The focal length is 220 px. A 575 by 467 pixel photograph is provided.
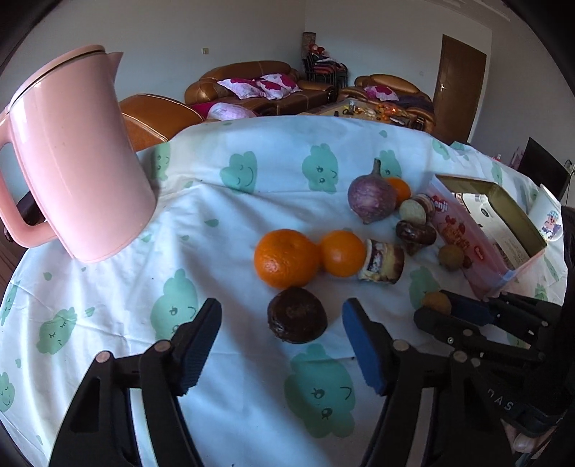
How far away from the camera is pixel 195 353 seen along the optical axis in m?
0.074

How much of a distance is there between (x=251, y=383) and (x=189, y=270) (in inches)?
4.00

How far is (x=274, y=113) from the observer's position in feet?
6.534

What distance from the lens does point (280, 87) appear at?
89.51 inches

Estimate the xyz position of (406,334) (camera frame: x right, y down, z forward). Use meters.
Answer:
(0.090, 0.074, 0.135)

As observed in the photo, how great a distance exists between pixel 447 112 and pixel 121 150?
4712 millimetres

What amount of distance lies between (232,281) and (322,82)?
386.9 cm

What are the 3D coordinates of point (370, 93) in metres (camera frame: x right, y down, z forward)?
(1.309, -2.221, 2.770)

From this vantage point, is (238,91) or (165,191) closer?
(165,191)

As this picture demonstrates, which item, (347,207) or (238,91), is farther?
(238,91)

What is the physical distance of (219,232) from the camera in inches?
7.76

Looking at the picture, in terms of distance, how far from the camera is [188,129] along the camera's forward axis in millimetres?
257

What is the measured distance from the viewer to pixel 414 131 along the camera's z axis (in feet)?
0.885

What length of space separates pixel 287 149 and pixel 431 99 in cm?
442.7

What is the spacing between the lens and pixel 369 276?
16.0cm

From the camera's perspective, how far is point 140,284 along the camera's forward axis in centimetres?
15.8

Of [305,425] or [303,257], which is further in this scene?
[303,257]

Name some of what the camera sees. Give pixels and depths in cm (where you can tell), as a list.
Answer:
- purple beet (371,196): 19.5 cm
- pink kettle (77,158)
- dark round fruit (297,315): 12.7 cm
